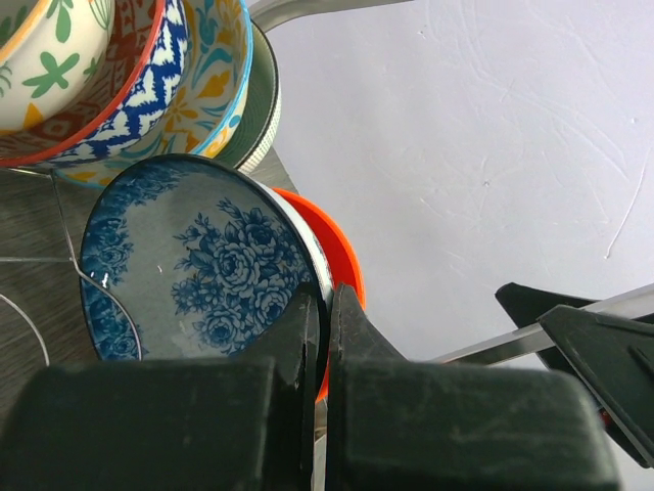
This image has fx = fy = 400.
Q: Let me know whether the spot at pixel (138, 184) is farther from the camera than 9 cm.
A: yep
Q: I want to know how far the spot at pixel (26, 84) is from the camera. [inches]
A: 5.2 in
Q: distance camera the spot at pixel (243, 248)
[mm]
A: 160 mm
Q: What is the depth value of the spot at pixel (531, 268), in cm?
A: 53.7 cm
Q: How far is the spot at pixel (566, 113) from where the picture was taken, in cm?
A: 46.7 cm
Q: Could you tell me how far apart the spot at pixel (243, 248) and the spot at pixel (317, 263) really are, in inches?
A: 1.7 in
